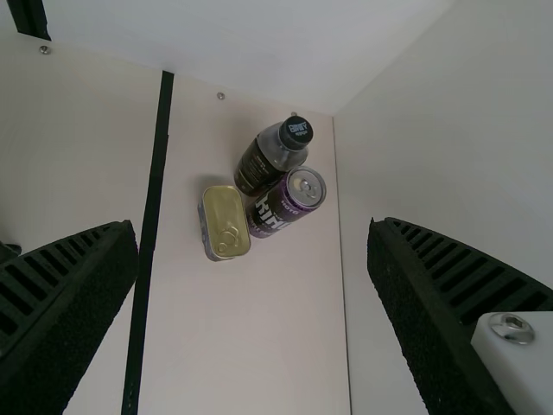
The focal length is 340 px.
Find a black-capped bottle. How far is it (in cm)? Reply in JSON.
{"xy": [277, 150], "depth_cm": 42.8}
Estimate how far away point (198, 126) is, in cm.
54.2
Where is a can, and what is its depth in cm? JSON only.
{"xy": [300, 192], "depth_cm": 40.3}
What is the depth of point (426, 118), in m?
0.448
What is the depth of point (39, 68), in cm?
46.7
